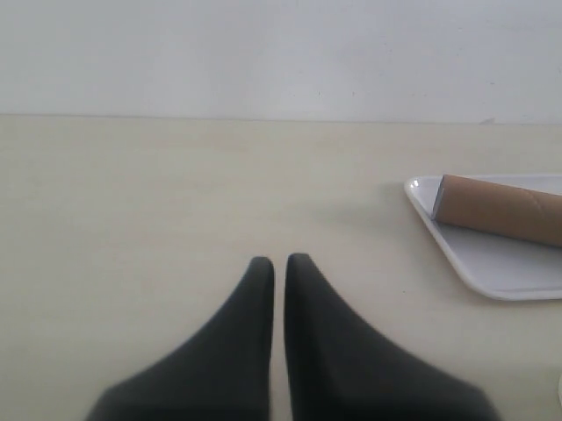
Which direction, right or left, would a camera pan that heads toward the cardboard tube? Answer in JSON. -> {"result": "right"}
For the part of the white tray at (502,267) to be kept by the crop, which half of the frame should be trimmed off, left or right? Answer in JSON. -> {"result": "left"}
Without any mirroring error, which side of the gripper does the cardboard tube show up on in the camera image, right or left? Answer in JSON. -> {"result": "right"}
